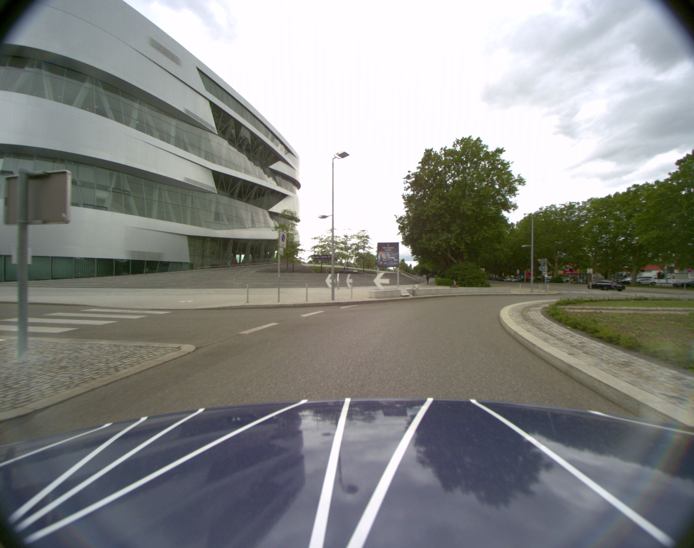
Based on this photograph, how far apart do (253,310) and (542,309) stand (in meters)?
14.1

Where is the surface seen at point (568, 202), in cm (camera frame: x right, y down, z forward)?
(5488, -1833, 6068)

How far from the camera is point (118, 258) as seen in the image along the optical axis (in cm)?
4057

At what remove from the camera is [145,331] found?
286 inches

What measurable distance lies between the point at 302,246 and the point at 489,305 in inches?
1768

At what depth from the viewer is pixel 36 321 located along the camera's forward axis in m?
8.64

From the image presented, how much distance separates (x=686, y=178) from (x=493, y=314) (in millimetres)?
49360

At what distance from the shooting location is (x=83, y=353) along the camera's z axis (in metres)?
5.23

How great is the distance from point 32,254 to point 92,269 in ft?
20.6

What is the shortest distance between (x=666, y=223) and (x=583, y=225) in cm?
2505

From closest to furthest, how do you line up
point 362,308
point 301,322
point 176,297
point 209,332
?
point 209,332 < point 301,322 < point 362,308 < point 176,297

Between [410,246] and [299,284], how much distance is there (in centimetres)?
2009

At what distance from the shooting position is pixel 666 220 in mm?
35056

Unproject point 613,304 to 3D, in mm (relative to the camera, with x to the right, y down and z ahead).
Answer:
(15756, 1626, 14472)

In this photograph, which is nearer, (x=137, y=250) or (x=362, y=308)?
(x=362, y=308)

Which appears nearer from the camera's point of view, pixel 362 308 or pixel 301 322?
pixel 301 322

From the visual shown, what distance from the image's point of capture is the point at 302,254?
48.0 metres

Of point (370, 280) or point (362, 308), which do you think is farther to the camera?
point (370, 280)

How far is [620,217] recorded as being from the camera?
48228mm

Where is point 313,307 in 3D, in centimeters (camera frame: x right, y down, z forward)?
(-177, 152, 1221)

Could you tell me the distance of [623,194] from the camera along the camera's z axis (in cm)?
4893

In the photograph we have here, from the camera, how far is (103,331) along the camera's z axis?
7311mm

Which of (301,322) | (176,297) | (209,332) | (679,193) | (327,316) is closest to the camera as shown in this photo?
(209,332)
